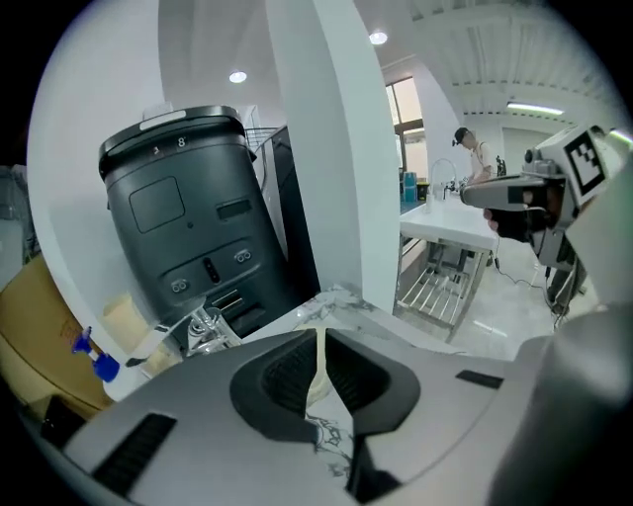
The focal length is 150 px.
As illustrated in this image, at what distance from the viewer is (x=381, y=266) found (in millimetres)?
434

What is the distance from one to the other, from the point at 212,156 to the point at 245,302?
524 millimetres

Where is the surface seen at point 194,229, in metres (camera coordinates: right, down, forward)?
(-0.378, -0.076, 0.376)

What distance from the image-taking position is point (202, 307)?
5.09 inches

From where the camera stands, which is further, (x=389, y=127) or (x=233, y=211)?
(x=233, y=211)

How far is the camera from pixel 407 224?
667 millimetres

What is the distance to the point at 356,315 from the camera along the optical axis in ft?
0.83

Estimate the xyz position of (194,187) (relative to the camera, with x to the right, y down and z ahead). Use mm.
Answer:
(-370, -202, 348)

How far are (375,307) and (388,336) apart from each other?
2.21 inches

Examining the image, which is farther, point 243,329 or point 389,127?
point 243,329

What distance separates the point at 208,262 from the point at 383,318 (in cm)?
51.0

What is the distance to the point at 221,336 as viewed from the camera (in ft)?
0.45

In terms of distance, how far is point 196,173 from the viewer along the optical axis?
0.34 m

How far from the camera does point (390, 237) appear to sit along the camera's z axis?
16.83 inches

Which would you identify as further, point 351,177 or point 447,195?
point 447,195

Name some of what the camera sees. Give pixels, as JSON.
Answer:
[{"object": "soap dish", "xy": [321, 354]}]

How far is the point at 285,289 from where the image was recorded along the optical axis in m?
0.64

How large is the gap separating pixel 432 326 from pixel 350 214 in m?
0.89
